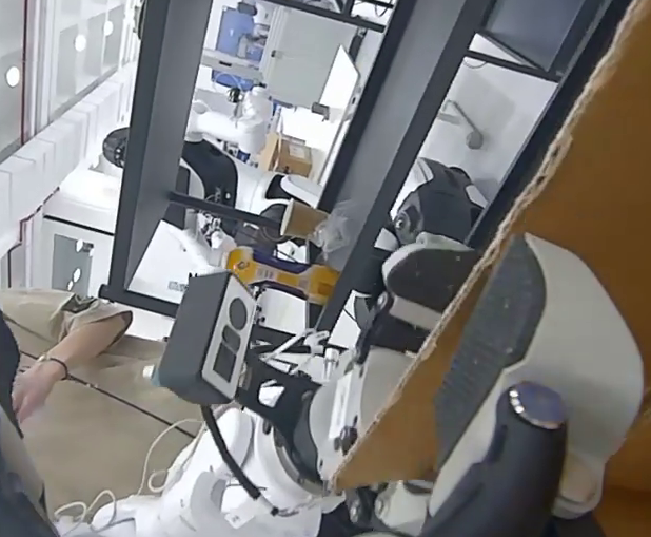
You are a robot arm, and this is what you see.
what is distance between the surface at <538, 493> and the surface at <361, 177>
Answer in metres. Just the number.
0.695
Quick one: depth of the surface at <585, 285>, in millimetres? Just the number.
92
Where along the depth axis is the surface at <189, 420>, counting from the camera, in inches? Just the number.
33.0
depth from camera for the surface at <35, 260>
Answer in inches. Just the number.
176.4
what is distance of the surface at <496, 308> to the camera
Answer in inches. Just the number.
3.9
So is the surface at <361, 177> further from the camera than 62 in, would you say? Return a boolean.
False
